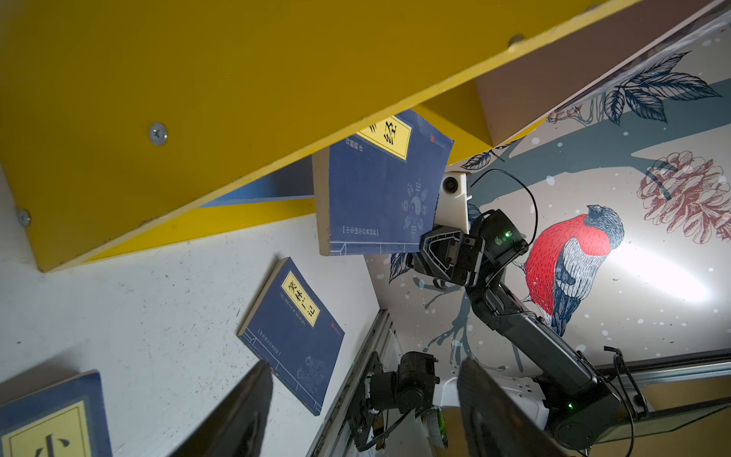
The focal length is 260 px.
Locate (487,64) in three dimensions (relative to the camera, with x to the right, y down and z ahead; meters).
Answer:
(0.045, -0.053, 0.093)

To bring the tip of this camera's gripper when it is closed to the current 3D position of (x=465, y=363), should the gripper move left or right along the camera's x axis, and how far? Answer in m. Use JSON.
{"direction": "right", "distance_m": 0.036}

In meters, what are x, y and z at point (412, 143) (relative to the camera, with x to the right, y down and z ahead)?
(0.045, -0.069, 0.240)

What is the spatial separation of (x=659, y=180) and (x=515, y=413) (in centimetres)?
85.3

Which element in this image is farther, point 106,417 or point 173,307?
point 173,307

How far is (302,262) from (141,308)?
0.872 ft

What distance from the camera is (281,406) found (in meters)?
0.335

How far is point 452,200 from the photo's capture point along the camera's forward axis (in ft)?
1.162

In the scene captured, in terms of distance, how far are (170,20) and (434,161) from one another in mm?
233

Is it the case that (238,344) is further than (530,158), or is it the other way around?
(530,158)

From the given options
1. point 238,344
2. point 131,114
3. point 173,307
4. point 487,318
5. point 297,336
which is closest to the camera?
point 131,114

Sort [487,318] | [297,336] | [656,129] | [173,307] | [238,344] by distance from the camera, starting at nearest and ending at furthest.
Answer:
1. [173,307]
2. [238,344]
3. [297,336]
4. [487,318]
5. [656,129]

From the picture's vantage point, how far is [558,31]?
0.281ft

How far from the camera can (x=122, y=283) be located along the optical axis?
21.5 cm

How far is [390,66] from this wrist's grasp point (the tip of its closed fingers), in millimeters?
107

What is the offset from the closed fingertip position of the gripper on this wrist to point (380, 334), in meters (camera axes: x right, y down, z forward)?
(0.046, 0.236, 0.613)

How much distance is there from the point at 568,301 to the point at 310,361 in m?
0.700

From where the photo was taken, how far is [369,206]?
20.5 cm

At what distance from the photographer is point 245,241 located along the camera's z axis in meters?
0.358

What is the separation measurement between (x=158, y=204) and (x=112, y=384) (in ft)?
0.510

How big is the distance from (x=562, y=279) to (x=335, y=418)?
0.655m

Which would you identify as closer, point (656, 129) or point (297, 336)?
point (297, 336)

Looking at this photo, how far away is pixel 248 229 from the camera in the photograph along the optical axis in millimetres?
368

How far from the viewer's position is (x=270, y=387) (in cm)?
9.4

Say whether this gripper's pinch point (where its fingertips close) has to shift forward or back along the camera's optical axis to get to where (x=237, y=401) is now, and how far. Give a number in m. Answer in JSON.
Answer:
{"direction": "back", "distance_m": 0.022}

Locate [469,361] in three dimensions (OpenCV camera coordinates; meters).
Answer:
(0.036, 0.044, 0.088)

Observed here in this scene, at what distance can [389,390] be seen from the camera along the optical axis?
512mm
